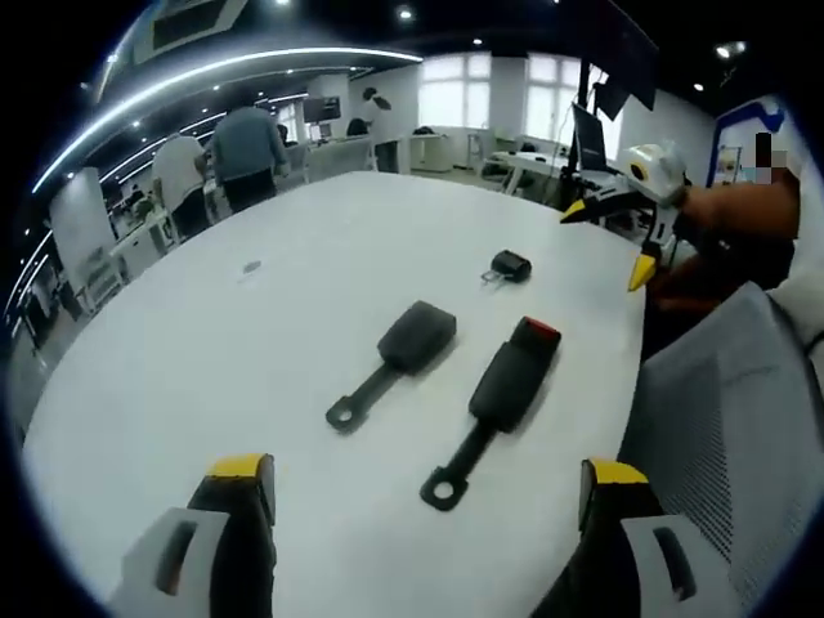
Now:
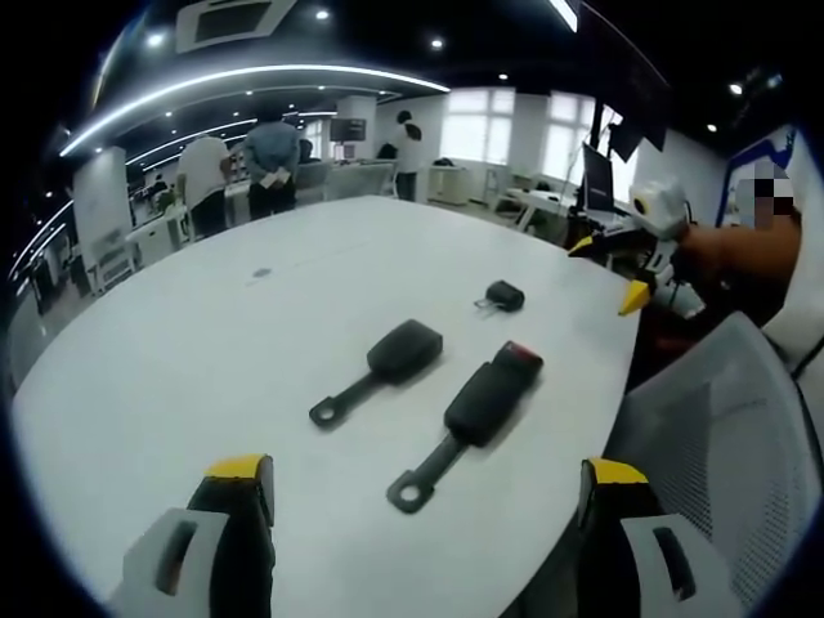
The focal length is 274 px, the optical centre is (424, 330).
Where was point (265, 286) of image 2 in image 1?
[258, 281]
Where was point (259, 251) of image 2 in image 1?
[246, 245]
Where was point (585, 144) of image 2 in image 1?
[574, 105]
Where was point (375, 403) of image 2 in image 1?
[393, 397]
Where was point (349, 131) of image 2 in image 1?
[323, 111]
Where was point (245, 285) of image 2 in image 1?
[236, 282]
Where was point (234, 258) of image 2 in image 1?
[221, 255]
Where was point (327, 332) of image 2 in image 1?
[330, 324]
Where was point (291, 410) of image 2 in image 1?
[305, 415]
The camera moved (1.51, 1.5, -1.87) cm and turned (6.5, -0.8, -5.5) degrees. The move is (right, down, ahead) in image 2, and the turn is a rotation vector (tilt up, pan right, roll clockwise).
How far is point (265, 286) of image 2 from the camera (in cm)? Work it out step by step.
Same point in image 1: (258, 281)
Lens distortion: too large to triangulate
Depth by eye ≈ 42.0 cm
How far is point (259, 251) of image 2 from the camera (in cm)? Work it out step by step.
Same point in image 1: (246, 245)
Lens distortion: too large to triangulate
Depth by eye ≈ 55.3 cm
